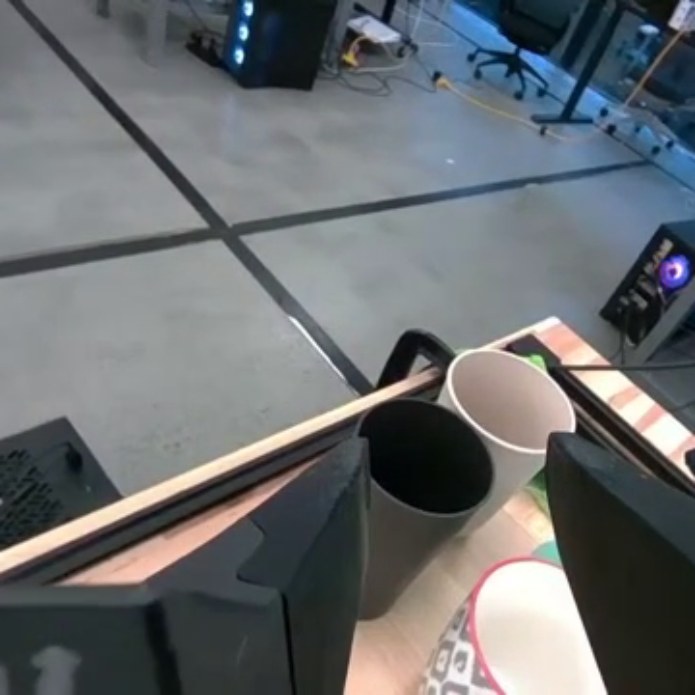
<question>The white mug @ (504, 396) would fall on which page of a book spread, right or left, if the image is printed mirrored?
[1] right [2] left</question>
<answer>2</answer>
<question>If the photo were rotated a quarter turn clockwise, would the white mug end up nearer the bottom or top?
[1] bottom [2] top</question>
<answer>1</answer>
